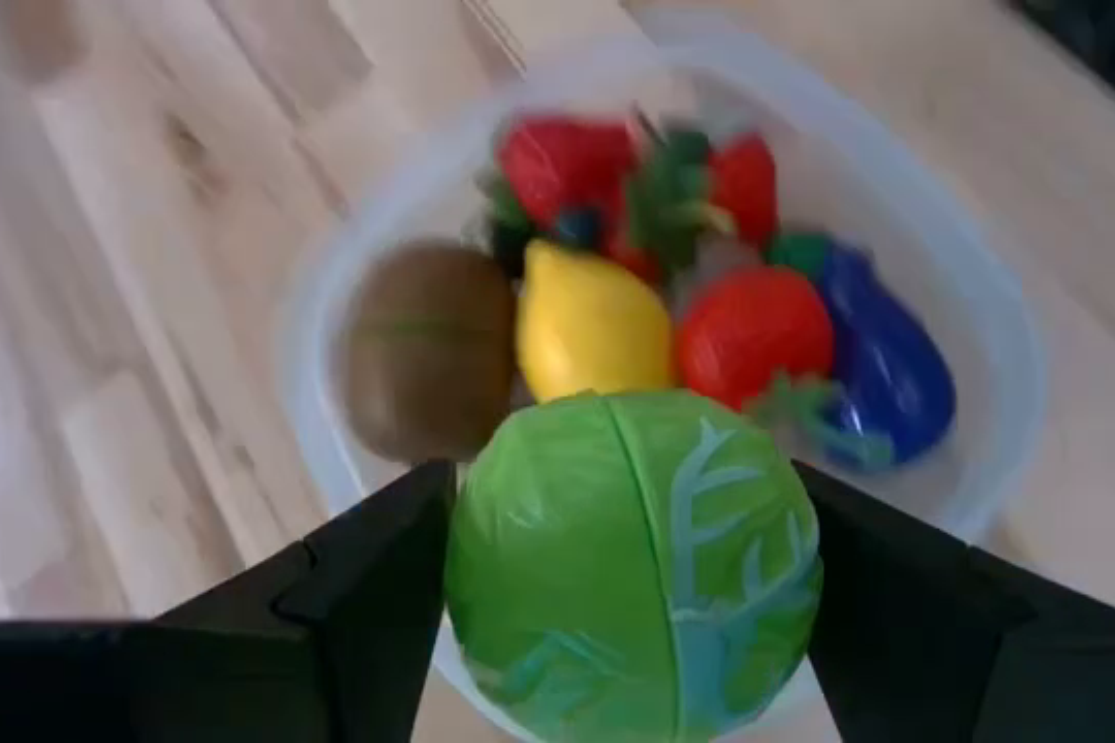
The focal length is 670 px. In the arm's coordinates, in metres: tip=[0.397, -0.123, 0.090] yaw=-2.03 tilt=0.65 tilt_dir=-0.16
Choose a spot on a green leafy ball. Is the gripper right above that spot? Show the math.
Green leafy ball: pixel (632, 558)
Where the gripper would land: (626, 494)
Gap right in the picture ≈ 0.005 m
Gap up in the picture ≈ -0.010 m
Picture right, in the arm's axes = (cos(yaw), sin(yaw)) = (cos(-2.03), sin(-2.03)) = (-0.443, -0.896)
Picture up, in the arm's axes = (-sin(yaw), cos(yaw)) = (0.896, -0.443)
Move = gap right · picture right + gap up · picture up = 0.005 · (-0.443, -0.896) + (-0.010) · (0.896, -0.443) = (-0.011, 0.000) m
Target = tip + move = (0.397, -0.123) + (-0.011, 0.000) = (0.386, -0.123) m
Length of the move = √((-0.011)² + 0.000²) = 0.011 m
Lined up (within 0.02 m)? 0.011 < 0.02, so yes
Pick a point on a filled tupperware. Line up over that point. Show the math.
Filled tupperware: pixel (973, 310)
Where the gripper would land: (626, 494)
Gap right in the picture ≈ 0.087 m
Gap up in the picture ≈ 0.058 m
Picture right, in the arm's axes = (cos(yaw), sin(yaw)) = (cos(-2.03), sin(-2.03)) = (-0.443, -0.896)
Picture up, in the arm's axes = (-sin(yaw), cos(yaw)) = (0.896, -0.443)
Move = gap right · picture right + gap up · picture up = 0.087 · (-0.443, -0.896) + 0.058 · (0.896, -0.443) = (0.013, -0.104) m
Target = tip + move = (0.397, -0.123) + (0.013, -0.104) = (0.410, -0.227) m
Length of the move = √(0.013² + (-0.104)²) = 0.105 m
Lined up to begin with (within 0.02 m)? 0.105 ≥ 0.02, so no
